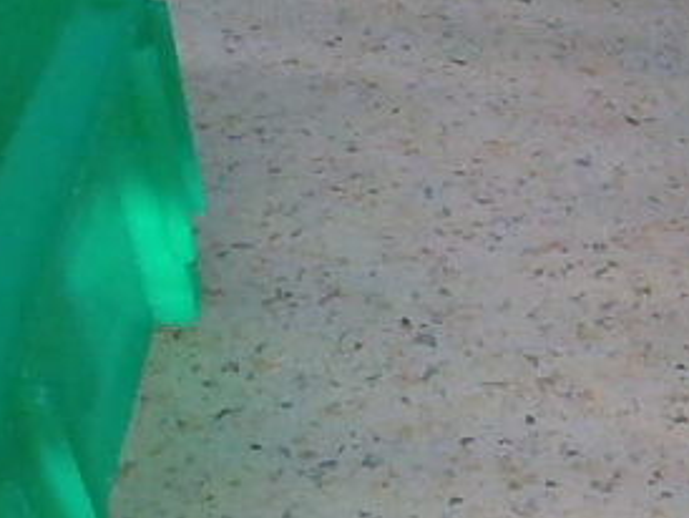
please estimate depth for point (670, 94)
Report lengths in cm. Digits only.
29.7

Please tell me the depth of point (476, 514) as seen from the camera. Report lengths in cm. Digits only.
19.0

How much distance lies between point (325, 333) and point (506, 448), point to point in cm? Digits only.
5.1

